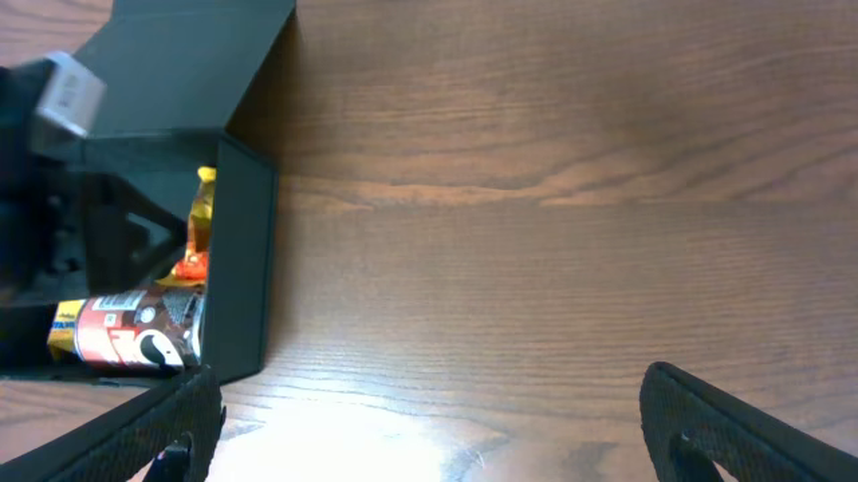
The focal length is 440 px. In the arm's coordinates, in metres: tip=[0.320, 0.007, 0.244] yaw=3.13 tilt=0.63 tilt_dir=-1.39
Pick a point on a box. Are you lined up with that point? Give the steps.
Box: at (177, 52)
Where the gripper would land if lowered straight down: (471, 342)
Offset right in the picture ≈ -0.253 m
Offset up in the picture ≈ 0.247 m
Picture right, in the arm's axes = (cos(yaw), sin(yaw)) = (cos(3.13), sin(3.13)) = (-1.000, 0.012)
Picture up, in the arm's axes = (-sin(yaw), cos(yaw)) = (-0.012, -1.000)
Move = offset right × picture right + offset up × picture up = -0.253 × (-1.000, 0.012) + 0.247 × (-0.012, -1.000) = (0.250, -0.250) m
Target = tip + move = (0.320, 0.007) + (0.250, -0.250) = (0.570, -0.243) m
Length of the move = √(0.250² + (-0.250)²) = 0.354 m
Lined up (within 0.02 m)? 0.354 ≥ 0.02, so no
